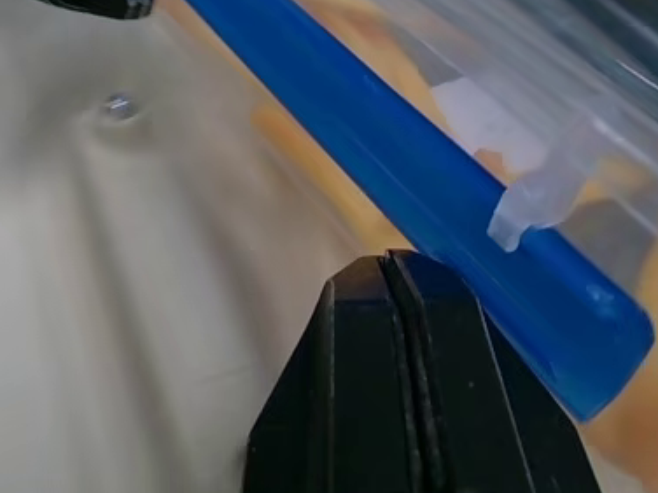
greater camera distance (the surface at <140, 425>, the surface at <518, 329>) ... the surface at <140, 425>
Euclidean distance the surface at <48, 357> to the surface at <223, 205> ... 6 centimeters
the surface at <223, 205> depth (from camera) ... 21 centimeters
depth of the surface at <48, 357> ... 17 centimeters
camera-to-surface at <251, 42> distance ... 13 centimeters
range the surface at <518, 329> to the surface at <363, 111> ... 4 centimeters
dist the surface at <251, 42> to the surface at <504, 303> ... 7 centimeters
